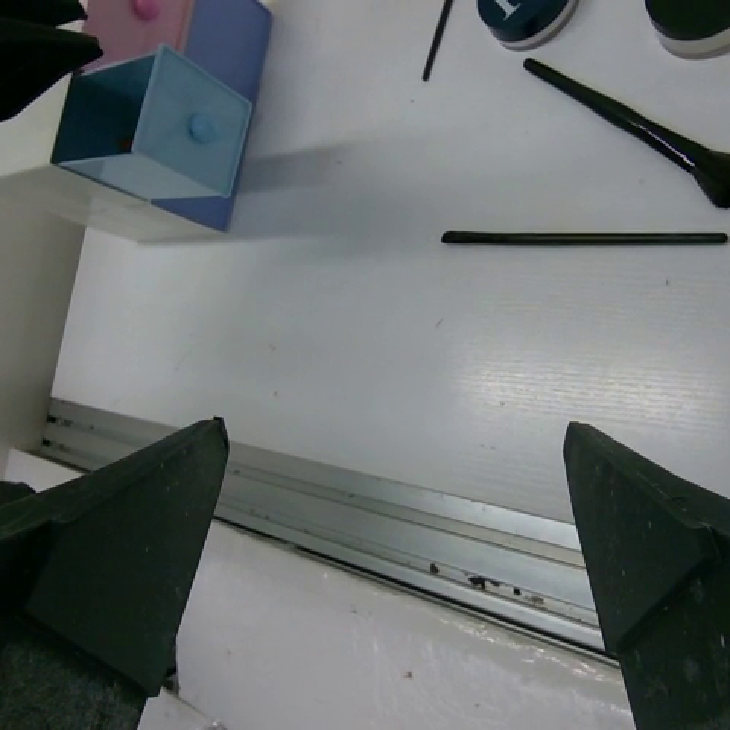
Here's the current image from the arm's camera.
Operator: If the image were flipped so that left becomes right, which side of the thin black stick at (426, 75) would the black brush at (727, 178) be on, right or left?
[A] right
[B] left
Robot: B
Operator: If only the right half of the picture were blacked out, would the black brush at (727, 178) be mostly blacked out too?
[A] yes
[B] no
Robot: A
